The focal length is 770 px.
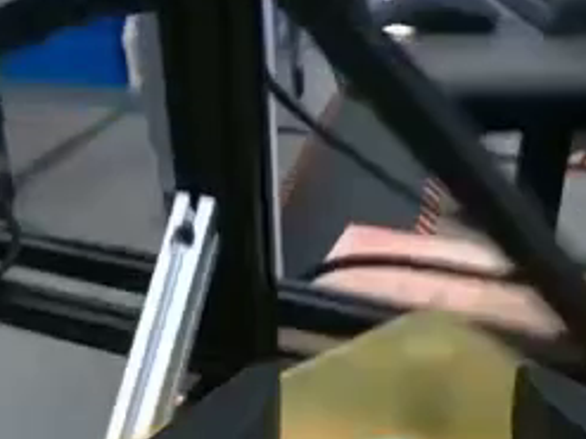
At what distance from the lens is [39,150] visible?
2.352 m

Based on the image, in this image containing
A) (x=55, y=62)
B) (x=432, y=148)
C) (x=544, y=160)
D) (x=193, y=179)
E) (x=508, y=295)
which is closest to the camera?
(x=432, y=148)

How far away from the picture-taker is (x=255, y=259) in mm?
355

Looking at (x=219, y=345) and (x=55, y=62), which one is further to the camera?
(x=55, y=62)

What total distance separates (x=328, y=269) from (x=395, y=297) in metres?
0.050

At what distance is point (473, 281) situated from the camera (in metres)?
0.445

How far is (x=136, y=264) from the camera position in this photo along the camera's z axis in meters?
0.465

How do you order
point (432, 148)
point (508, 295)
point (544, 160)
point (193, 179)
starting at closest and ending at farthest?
point (432, 148)
point (193, 179)
point (508, 295)
point (544, 160)

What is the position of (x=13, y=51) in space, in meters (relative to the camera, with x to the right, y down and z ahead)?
(-0.182, -0.109, 0.516)

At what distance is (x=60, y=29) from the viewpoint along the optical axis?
54.1 centimetres

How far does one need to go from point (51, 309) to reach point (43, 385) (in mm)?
1109

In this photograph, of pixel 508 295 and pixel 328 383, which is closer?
pixel 328 383

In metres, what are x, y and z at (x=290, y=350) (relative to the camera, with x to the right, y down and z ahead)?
(-0.001, 0.067, 0.388)

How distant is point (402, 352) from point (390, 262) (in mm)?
131

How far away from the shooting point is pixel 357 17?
28.3 centimetres

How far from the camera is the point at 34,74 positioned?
2050 mm

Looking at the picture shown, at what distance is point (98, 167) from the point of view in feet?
7.329

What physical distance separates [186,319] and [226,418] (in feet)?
0.851

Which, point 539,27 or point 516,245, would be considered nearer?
point 516,245

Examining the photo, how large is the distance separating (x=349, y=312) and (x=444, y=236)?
0.114 m

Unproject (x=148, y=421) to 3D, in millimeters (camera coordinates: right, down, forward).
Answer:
(-59, 83, 316)

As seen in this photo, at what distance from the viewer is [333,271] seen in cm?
45.8

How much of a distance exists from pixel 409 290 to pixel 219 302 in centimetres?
12.6
